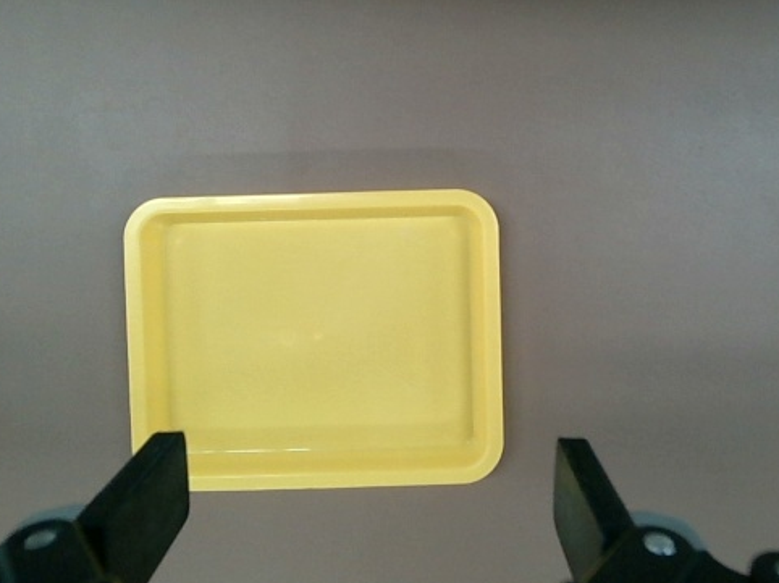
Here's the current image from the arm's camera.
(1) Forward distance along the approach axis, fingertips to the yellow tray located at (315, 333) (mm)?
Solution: 412
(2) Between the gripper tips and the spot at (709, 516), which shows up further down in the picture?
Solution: the spot at (709, 516)
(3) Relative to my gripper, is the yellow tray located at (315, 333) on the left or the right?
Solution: left
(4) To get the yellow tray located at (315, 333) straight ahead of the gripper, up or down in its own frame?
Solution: down
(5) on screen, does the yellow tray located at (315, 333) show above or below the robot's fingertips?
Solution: above
